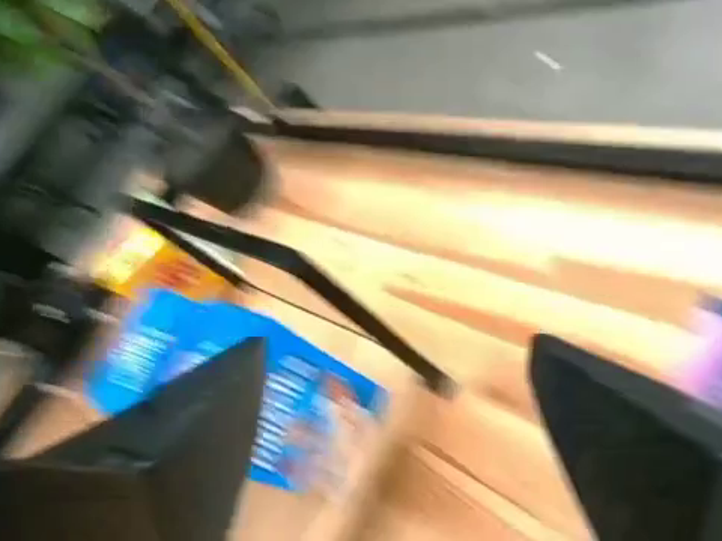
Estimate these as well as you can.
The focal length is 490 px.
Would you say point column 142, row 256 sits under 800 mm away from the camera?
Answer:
Yes.
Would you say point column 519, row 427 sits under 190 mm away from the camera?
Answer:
No.
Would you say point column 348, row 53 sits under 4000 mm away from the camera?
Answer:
Yes.
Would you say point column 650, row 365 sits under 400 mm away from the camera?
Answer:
Yes.
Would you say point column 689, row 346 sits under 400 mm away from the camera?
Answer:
Yes.
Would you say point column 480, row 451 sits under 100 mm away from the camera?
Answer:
No.
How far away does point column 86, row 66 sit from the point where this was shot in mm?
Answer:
415 mm.
